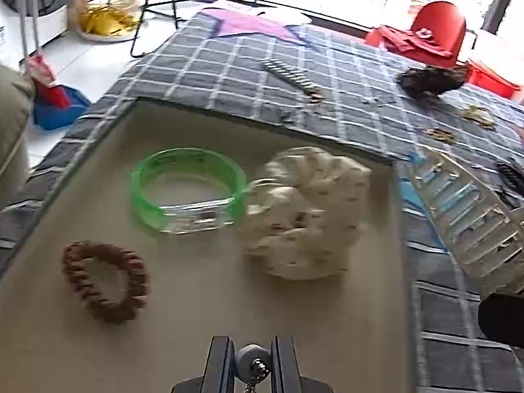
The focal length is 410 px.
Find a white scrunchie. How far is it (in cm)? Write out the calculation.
Pixel: (308, 216)
Edges: (245, 196), (361, 232)
Size in pixels = sqrt((361 - 245)**2 + (232 - 196)**2) = 121 px
Actual size ~ 7.4 cm
Distance from the camera = focal length * actual size / size in pixels = 410 * 7.4 / 121 = 25.1 cm
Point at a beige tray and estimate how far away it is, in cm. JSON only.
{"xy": [39, 361], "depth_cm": 17.7}
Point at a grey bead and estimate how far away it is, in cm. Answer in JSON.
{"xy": [251, 362], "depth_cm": 12.2}
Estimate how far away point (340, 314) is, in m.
0.23
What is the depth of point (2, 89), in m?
0.44
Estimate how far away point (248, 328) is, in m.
0.21
